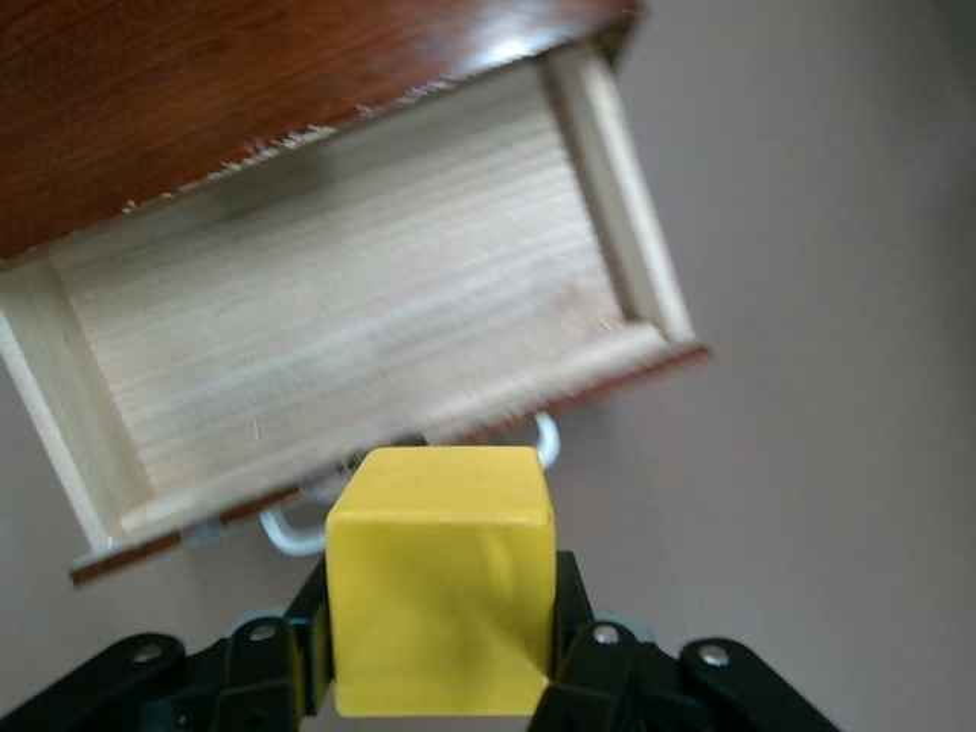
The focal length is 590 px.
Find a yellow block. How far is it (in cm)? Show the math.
Location: (438, 532)
Edges: (328, 581), (554, 581)
Span in the image = 554 - 328 = 226 px
Real span ~ 4.9 cm
Distance = focal length * real span / span in the image = 590 * 4.9 / 226 = 12.8 cm
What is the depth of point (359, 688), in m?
0.129
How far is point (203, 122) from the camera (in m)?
0.242
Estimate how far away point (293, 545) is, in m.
0.313
